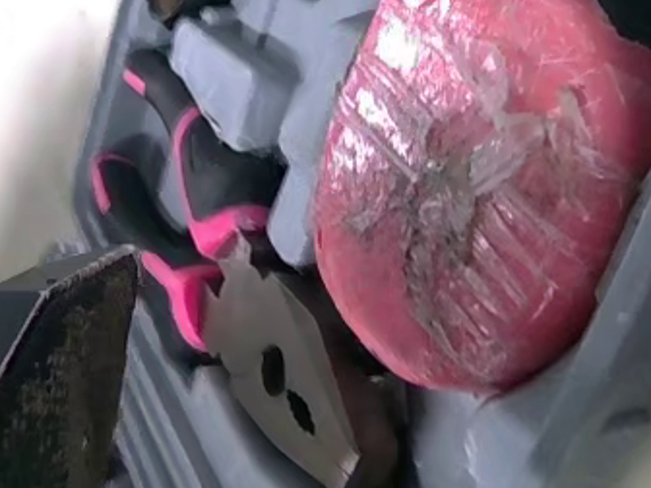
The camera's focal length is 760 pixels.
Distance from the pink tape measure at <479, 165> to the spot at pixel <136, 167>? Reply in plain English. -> About 15.4 centimeters, straight-line.
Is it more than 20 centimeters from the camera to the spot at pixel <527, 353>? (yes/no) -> No.
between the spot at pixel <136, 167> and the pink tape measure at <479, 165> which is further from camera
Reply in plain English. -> The spot at pixel <136, 167> is deeper.
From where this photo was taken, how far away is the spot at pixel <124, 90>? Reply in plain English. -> The camera is 22.3 centimeters from the spot at pixel <124, 90>.
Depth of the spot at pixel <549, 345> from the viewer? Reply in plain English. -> 8.3 centimeters, roughly.
